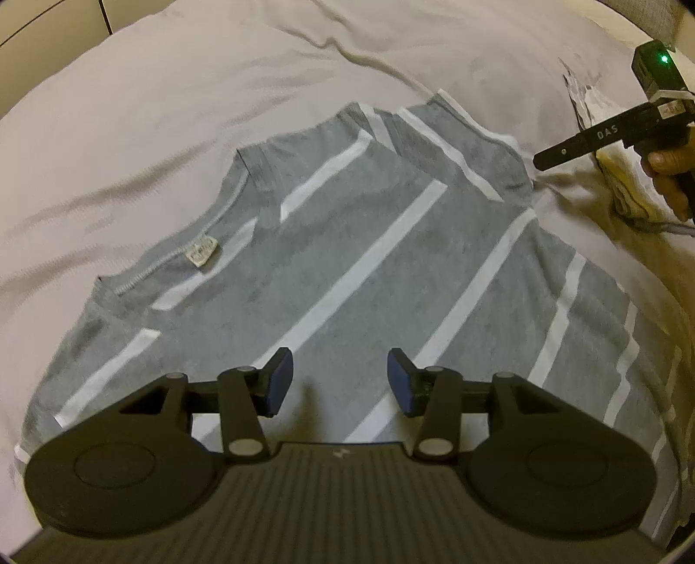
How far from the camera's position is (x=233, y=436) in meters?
0.062

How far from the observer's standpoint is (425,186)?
0.252m

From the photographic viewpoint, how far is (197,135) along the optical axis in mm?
277

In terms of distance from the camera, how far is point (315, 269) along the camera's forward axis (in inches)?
8.70

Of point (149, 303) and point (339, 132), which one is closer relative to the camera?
point (149, 303)

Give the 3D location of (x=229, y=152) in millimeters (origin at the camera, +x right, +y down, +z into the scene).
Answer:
(-107, -123, 268)

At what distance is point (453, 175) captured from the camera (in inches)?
10.17

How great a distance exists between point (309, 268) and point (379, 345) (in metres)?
0.070

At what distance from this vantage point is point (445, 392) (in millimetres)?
87

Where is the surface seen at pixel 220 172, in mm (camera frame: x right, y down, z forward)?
(-109, -99, 258)

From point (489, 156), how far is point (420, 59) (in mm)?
165

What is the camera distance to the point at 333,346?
0.655ft

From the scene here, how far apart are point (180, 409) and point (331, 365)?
130 mm

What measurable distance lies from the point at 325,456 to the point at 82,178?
1.211 ft

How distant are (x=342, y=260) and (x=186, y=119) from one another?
24.5 cm

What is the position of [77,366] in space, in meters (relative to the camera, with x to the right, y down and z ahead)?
(-0.209, 0.063, 0.181)

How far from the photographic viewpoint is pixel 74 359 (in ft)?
0.599

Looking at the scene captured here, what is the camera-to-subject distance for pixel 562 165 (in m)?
0.276

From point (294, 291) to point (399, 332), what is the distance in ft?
0.242

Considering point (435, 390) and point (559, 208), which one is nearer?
point (435, 390)

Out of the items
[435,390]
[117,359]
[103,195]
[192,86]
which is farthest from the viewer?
[192,86]

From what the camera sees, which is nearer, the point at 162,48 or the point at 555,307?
the point at 555,307

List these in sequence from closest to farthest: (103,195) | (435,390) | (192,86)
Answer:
(435,390) → (103,195) → (192,86)
